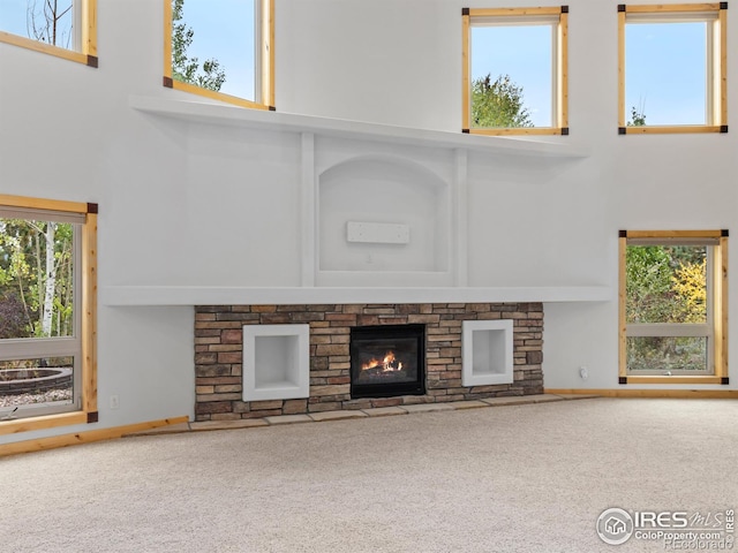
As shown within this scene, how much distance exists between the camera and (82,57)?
5230 mm

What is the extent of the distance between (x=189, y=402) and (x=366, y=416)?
1763 millimetres

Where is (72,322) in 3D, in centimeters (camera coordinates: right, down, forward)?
(-259, 40, 531)

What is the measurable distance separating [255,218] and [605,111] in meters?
4.50

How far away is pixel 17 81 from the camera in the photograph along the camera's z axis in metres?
4.87

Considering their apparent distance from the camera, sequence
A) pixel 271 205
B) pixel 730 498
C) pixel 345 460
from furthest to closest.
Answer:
pixel 271 205, pixel 345 460, pixel 730 498

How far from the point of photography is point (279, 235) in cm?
631

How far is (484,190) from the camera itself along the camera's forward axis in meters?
7.28

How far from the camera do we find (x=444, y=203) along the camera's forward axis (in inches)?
282

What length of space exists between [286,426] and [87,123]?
3259 mm

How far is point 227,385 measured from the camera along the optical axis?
602cm

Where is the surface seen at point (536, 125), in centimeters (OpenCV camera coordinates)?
(210, -190, 762)

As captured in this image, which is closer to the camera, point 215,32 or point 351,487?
point 351,487

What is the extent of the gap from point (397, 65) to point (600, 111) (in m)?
2.57

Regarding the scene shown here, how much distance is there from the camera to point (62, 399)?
17.3 ft

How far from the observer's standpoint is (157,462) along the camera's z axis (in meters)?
4.59

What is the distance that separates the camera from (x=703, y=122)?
7.54 m

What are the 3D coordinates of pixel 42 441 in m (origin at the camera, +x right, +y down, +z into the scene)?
(-2.68, 1.36, 5.00)

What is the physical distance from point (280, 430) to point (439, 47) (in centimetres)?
479

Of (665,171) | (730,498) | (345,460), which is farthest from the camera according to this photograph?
(665,171)

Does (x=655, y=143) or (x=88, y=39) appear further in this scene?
(x=655, y=143)

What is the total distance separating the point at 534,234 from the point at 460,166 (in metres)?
1.30

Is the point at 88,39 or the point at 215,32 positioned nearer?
the point at 88,39
